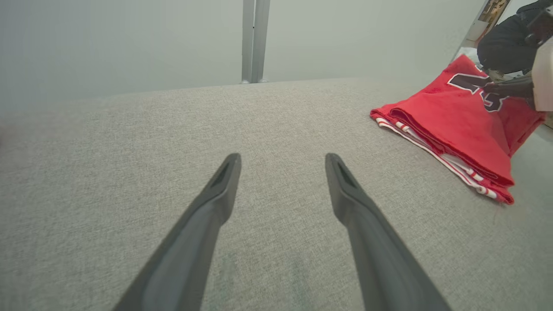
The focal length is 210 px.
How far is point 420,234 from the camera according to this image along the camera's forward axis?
0.180 m

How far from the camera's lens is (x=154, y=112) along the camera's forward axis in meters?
0.266

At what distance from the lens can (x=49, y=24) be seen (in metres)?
0.408

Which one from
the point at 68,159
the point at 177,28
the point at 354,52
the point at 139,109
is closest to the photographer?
the point at 68,159

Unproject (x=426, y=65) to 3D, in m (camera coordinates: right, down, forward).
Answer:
(0.745, -0.412, 1.025)

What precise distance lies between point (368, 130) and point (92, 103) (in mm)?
375

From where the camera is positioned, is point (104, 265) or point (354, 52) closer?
point (104, 265)

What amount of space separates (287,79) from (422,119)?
0.544 metres

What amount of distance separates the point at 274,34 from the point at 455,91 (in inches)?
19.65

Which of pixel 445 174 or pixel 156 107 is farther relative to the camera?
pixel 156 107

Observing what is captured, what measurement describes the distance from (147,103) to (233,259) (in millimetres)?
249

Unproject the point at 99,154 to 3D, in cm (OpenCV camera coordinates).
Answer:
(-17.0, 0.6, 19.8)

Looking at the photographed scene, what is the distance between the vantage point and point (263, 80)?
2.348 feet

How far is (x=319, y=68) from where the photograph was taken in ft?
2.573

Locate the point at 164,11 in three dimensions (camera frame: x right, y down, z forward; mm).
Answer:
(-264, -323, 487)

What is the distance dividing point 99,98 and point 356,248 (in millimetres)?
367

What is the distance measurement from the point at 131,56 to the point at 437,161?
66.4 cm

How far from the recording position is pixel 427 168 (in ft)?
0.805

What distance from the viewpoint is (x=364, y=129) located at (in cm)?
28.9

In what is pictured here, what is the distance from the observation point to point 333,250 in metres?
0.159

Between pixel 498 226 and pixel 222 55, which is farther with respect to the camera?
pixel 222 55

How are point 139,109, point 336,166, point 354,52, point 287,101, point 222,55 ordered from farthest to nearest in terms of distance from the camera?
point 354,52 > point 222,55 > point 287,101 > point 139,109 > point 336,166

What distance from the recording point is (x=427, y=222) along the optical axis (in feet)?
0.626
